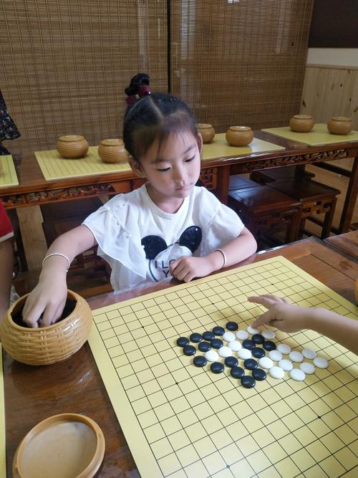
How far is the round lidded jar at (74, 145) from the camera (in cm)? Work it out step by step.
Endpoints: (56, 146), (89, 146)
Physical span: about 16.9 cm
Span in the image = 89 - 56 = 33 px
Focal length: about 370 px
Distance from the camera = focal length * physical span / span in the image = 370 * 16.9 / 33 = 189.5 cm
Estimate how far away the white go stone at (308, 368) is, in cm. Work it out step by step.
Endpoints: (299, 368), (315, 368)
Physical span: about 2.7 cm
Span in the image = 315 - 299 = 16 px
Distance from the camera = focal length * physical span / span in the image = 370 * 2.7 / 16 = 62.4 cm
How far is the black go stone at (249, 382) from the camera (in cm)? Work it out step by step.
Endpoints: (240, 382), (255, 382)
Physical span: about 2.5 cm
Span in the image = 255 - 240 = 15 px
Distance from the camera = focal length * physical span / span in the image = 370 * 2.5 / 15 = 61.7 cm
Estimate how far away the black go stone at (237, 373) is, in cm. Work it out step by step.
Endpoints: (229, 372), (244, 372)
Physical span: about 2.6 cm
Span in the image = 244 - 229 = 15 px
Distance from the camera = focal length * physical span / span in the image = 370 * 2.6 / 15 = 64.1 cm
